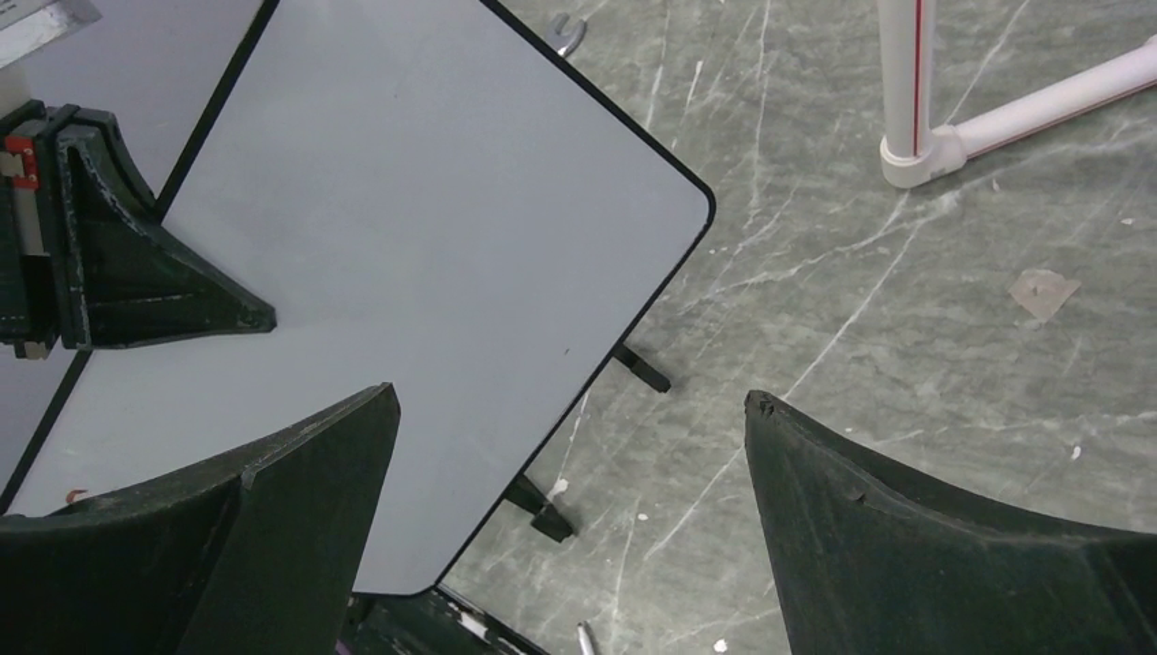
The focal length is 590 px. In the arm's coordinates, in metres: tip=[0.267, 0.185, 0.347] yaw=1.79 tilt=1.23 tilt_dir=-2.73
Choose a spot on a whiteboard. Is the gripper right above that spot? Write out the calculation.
Whiteboard: pixel (431, 197)
Spot straight below the gripper: (803, 473)
Offset right in the image ≈ -0.139 m
Offset up in the image ≈ 0.138 m
Image right, in the arm's axes = (cos(yaw), sin(yaw)) = (cos(1.79), sin(1.79)) = (-0.217, 0.976)
Image up, in the arm's axes = (-sin(yaw), cos(yaw)) = (-0.976, -0.217)
Move = offset right × image right + offset up × image up = -0.139 × (-0.217, 0.976) + 0.138 × (-0.976, -0.217) = (-0.105, -0.166) m
Goal = tip + move = (0.267, 0.185) + (-0.105, -0.166) = (0.162, 0.019) m
Length of the move = √((-0.105)² + (-0.166)²) = 0.196 m
Lined up (within 0.02 m)? 0.196 ≥ 0.02, so no
